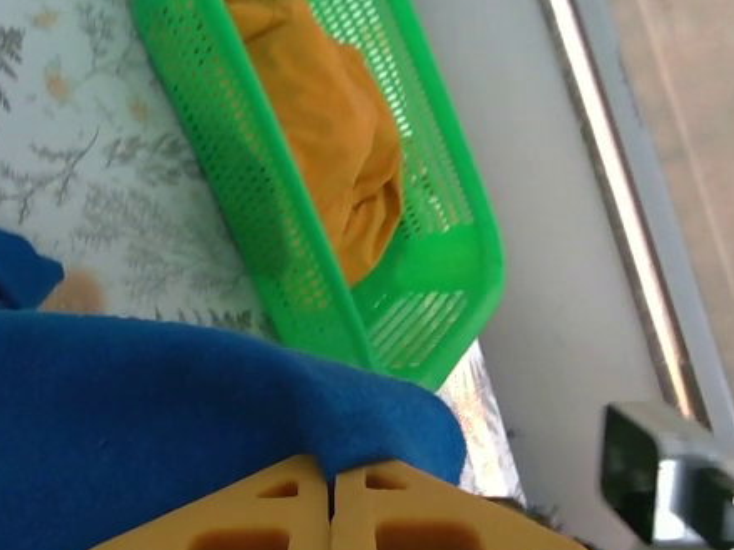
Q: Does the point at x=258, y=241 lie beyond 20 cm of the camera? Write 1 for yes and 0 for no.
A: 1
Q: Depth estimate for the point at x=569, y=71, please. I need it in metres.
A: I'd say 0.771 m.
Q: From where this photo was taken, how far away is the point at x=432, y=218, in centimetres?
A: Approximately 62.6 cm.
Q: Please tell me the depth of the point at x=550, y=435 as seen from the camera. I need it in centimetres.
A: 88.1 cm, roughly.
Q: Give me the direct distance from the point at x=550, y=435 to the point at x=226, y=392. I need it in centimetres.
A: Just about 84.2 cm.
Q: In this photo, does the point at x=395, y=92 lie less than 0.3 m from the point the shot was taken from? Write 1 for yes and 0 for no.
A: 0
